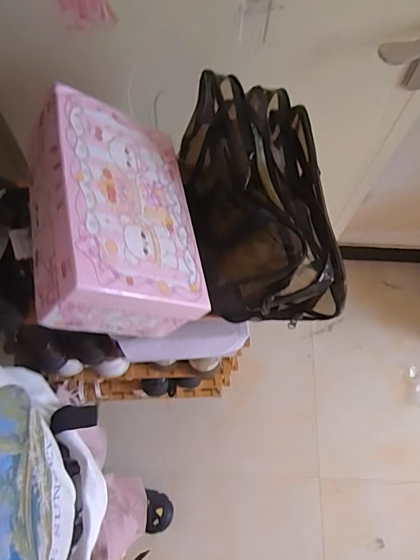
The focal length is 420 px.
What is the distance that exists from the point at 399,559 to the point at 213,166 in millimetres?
1269

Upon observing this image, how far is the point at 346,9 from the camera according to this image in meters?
0.645

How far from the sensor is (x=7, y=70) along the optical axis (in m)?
0.733

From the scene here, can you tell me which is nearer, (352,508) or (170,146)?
(170,146)

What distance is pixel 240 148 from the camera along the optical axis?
55.2 cm

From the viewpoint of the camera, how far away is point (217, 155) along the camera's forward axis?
23.50 inches

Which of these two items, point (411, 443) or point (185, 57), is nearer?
point (185, 57)

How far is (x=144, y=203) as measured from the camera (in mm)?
521

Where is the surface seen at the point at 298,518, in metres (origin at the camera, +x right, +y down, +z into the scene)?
(0.271, 0.733, 1.221)

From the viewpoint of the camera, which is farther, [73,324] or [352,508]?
[352,508]

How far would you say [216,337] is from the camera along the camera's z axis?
690mm

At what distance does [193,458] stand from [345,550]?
1.718 ft

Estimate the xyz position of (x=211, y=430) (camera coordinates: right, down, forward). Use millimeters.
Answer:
(5, 492, 1315)

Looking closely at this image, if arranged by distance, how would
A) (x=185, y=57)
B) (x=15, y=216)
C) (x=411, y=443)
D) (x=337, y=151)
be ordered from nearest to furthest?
(x=15, y=216) < (x=185, y=57) < (x=337, y=151) < (x=411, y=443)

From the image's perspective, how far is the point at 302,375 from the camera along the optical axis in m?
1.404

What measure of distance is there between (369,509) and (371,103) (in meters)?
1.150

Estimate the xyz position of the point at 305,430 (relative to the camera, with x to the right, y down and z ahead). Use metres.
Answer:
(0.303, 0.480, 1.294)

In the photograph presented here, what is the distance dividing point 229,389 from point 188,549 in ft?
1.622

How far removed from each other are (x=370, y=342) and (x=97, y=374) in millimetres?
961

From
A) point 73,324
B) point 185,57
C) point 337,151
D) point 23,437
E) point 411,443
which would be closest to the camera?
point 23,437

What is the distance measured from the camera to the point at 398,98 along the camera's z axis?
2.543 ft

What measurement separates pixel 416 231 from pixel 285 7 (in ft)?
3.175

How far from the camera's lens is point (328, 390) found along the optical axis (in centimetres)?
139.2
